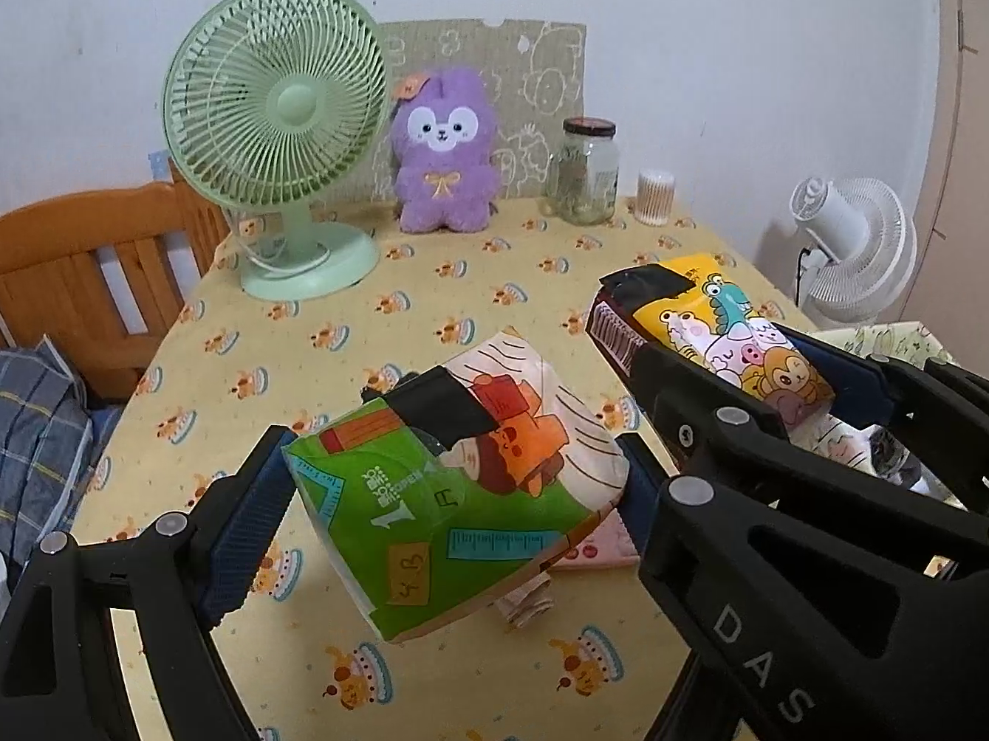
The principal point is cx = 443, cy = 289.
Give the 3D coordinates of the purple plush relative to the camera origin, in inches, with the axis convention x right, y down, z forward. (-0.3, -8.8, 21.4)
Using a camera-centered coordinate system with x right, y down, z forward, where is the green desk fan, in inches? (-5.5, -6.8, 12.5)
